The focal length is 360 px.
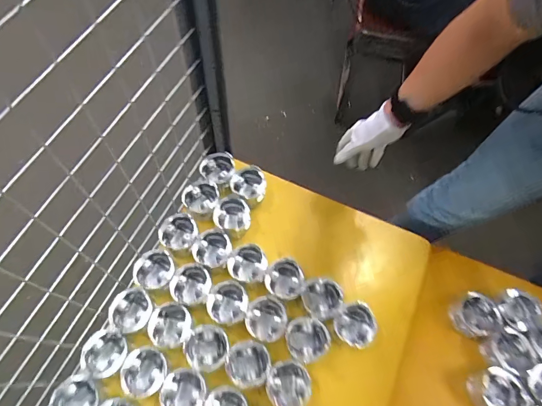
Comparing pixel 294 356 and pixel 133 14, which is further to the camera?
pixel 294 356

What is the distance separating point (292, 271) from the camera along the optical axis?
0.68m

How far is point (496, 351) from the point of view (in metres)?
0.63

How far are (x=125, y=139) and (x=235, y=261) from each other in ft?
0.95

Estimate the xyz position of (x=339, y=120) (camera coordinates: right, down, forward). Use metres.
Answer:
(0.270, -0.325, 1.443)

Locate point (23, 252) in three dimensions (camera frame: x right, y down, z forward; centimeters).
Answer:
(-27.0, 5.4, 39.5)

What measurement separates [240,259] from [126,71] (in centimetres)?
37.4

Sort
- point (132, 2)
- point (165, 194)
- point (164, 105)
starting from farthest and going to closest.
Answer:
point (165, 194)
point (164, 105)
point (132, 2)

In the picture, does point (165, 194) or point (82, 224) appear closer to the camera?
point (82, 224)

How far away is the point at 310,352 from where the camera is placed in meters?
0.61

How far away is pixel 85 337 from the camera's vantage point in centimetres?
58.7

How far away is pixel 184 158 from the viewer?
67.9cm

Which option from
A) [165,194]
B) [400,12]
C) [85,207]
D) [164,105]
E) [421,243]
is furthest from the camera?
[400,12]

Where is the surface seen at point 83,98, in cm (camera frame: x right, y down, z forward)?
(-19.9, -11.1, 38.5)

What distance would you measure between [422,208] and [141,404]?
635 mm

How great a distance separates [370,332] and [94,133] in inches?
21.00

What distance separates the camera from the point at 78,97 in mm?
380

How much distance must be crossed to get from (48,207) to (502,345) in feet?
2.39

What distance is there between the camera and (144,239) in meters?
0.67

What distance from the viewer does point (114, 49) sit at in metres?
0.40

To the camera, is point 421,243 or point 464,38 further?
point 421,243

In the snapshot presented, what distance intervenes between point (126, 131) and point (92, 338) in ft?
1.15

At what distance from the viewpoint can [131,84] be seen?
1.482ft
